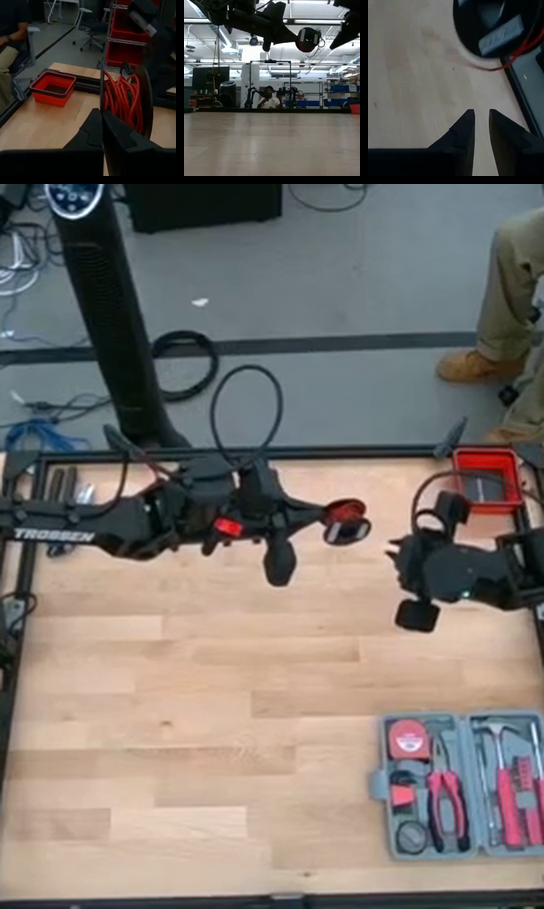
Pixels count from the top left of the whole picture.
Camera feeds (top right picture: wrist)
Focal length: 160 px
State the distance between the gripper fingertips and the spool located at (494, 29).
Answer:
5.8cm
